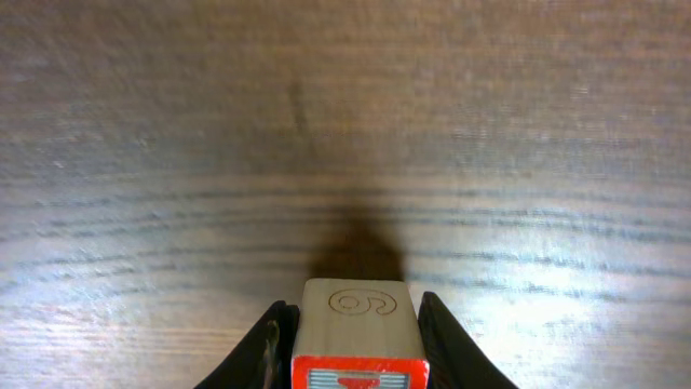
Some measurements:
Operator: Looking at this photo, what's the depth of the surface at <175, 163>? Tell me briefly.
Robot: The range from the camera to the surface at <175, 163> is 0.092 meters.
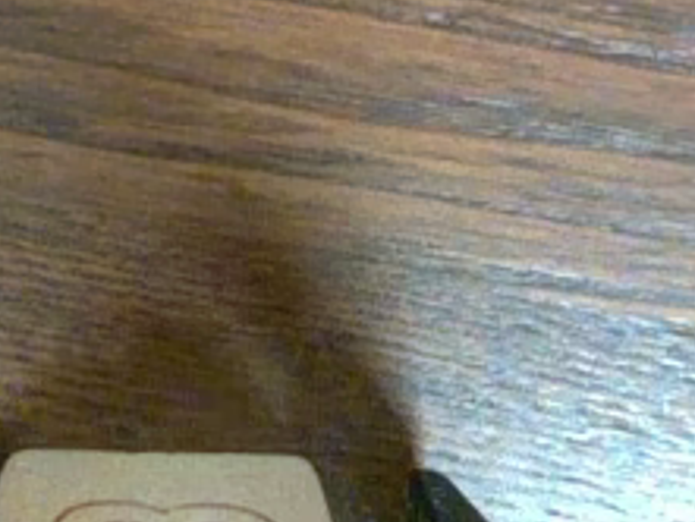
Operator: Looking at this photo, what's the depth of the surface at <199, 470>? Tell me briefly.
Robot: The range from the camera to the surface at <199, 470> is 0.096 meters.
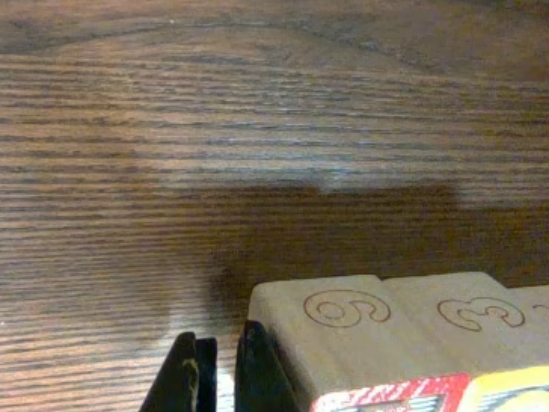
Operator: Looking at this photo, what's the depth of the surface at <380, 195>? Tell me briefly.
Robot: The range from the camera to the surface at <380, 195> is 0.105 meters.
